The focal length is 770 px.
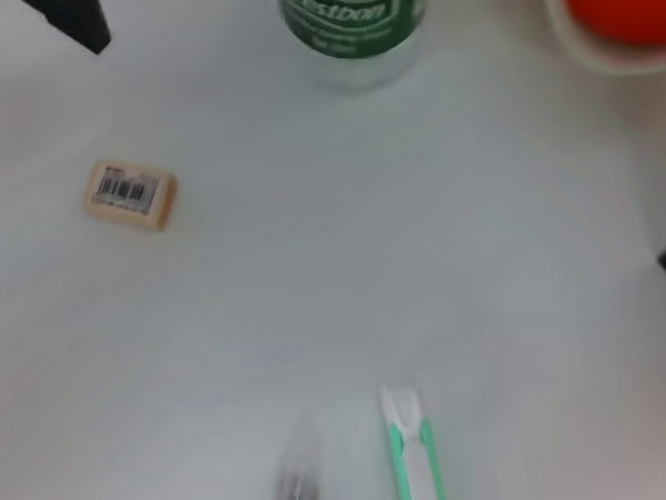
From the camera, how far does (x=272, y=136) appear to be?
317 mm

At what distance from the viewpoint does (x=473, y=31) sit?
0.33 metres

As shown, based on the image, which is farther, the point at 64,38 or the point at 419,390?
the point at 64,38

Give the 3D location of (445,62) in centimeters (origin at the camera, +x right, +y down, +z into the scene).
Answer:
(4.7, -7.9, 32.7)

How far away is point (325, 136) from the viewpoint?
316 mm

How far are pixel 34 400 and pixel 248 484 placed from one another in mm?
85

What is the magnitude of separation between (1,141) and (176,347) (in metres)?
0.12

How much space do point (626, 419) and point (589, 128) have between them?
11.6 centimetres

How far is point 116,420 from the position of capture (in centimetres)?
28.2

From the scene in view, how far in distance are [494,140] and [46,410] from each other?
203 mm

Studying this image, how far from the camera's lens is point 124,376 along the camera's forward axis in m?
0.29

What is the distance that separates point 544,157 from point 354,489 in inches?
5.90

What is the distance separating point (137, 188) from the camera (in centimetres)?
29.8

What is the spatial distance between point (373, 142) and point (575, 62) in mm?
92

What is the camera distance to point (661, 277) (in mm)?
298

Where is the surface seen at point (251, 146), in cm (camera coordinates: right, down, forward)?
(-3.3, -4.3, 31.5)

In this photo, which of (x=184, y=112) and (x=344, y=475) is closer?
(x=344, y=475)

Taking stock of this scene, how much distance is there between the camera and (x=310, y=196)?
0.31 m

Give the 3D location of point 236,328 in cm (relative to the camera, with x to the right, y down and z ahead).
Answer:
(-3.7, 3.0, 29.2)

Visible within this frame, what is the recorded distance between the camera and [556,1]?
0.29 metres
